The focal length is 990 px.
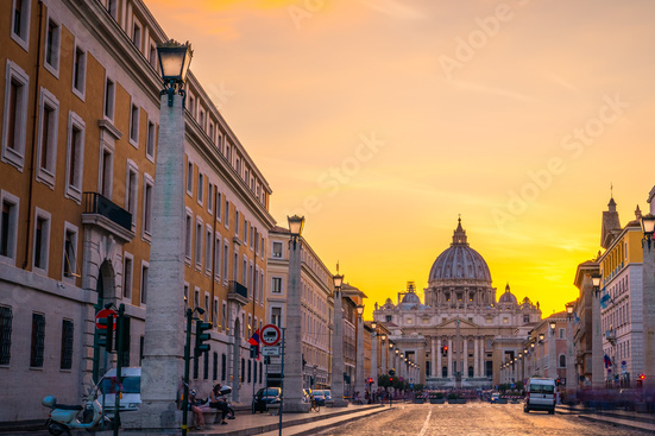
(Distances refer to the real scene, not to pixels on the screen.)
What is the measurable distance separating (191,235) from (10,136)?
2400 cm

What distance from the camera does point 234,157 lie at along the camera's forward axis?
70.5 m

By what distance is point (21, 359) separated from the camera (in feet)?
105

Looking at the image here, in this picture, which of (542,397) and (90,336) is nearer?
(90,336)

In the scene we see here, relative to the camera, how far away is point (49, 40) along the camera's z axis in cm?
3517

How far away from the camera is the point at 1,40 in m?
30.6

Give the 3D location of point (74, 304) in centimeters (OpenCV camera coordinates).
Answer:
(-921, 317, 3730)

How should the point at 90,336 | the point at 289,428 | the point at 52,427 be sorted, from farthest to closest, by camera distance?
the point at 90,336
the point at 289,428
the point at 52,427

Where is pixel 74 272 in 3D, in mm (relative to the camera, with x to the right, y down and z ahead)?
(-9305, 2012, 37663)

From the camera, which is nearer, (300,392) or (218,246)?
(300,392)

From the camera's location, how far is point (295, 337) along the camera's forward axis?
47.3 metres

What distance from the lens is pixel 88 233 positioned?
3858 centimetres

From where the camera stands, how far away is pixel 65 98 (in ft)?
119

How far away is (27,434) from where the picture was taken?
2715cm

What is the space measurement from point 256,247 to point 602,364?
30.2m

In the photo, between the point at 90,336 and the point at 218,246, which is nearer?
the point at 90,336

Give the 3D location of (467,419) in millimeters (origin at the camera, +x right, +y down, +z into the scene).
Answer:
(6144, 8848, 42948)

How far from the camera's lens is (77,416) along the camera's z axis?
25.9 metres

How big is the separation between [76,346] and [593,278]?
2715cm

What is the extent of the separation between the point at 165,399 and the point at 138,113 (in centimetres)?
2606

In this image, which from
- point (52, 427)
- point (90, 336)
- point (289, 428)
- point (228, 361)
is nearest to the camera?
point (52, 427)

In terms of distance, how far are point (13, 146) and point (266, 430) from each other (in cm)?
1220

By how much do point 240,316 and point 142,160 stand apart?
2525cm
